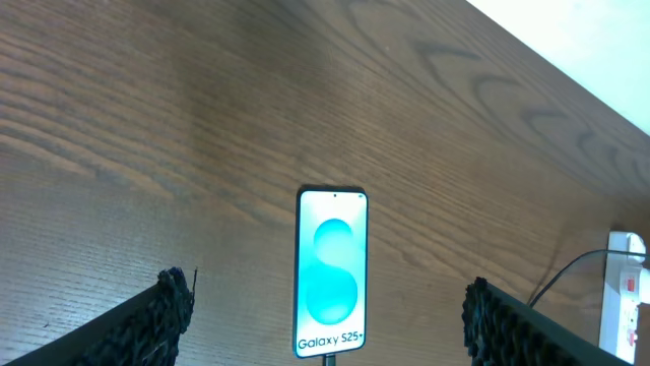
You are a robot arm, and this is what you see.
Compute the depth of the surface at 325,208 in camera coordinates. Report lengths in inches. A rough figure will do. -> 13 inches or so.
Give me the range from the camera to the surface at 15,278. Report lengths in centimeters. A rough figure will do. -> Depth: 23 centimeters.
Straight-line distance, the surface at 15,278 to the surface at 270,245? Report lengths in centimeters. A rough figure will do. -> 18 centimeters
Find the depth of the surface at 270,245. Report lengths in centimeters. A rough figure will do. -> 30 centimeters from the camera.
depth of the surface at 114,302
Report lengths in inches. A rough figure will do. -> Close to 10 inches.
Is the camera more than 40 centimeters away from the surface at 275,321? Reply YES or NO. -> NO
